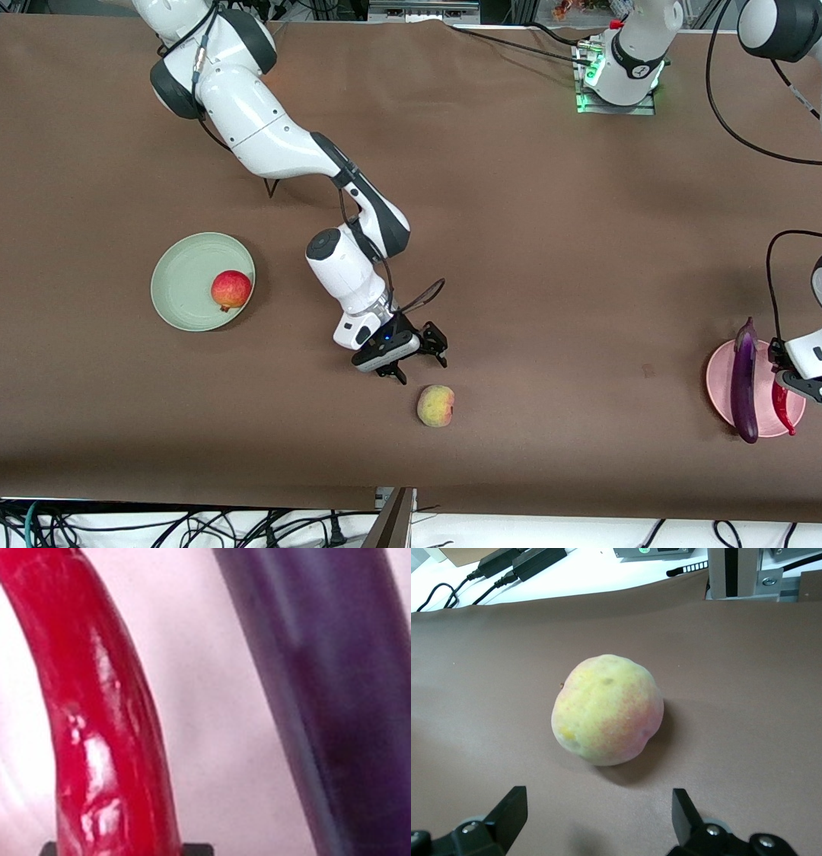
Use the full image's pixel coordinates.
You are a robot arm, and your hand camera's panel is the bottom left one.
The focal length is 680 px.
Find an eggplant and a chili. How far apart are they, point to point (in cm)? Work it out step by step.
Eggplant: pixel (304, 599), depth ≈ 14.5 cm
Chili: pixel (84, 725), depth ≈ 14.1 cm
Gap across the image ≈ 5.3 cm
Depth gap = 14.5 − 14.1 = 0.4 cm
Straight-line distance = √(gap across the image² + depth gap²) = √(5.3² + 0.4²) = 5.3 cm
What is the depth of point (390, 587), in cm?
15.0
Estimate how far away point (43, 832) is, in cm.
22.3
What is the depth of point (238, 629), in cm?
20.8
